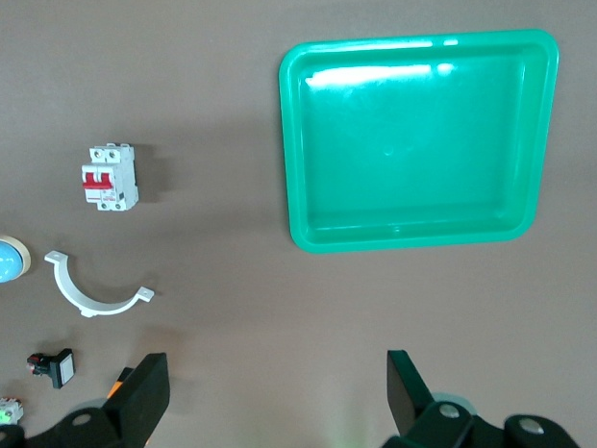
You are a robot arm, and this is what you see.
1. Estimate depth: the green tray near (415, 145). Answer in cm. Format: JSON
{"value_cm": 48.9}
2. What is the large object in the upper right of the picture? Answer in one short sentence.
It is an empty green plastic tray with rounded corners.
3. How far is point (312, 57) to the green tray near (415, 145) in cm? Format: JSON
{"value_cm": 17.5}
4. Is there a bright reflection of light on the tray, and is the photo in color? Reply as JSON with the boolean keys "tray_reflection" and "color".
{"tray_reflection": true, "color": true}
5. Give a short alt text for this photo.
Robot gripper above scattered parts and a tray
